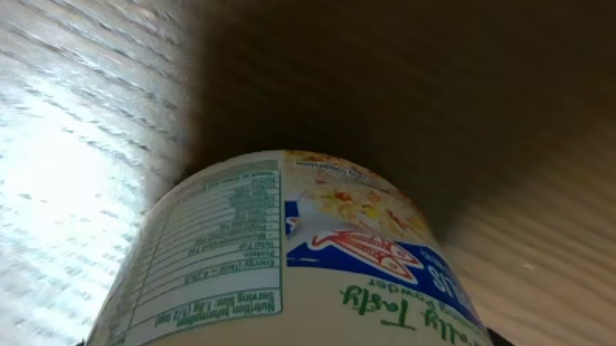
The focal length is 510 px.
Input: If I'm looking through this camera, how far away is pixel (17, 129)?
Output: About 3.9 in from the camera.
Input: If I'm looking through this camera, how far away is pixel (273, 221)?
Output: About 3.0 in from the camera.
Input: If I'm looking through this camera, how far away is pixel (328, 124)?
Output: About 4.2 in from the camera.
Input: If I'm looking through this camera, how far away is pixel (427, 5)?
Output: About 3.9 in from the camera.
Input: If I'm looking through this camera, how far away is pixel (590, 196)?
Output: About 4.8 in from the camera.
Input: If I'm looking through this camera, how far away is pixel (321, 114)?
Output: About 4.2 in from the camera.
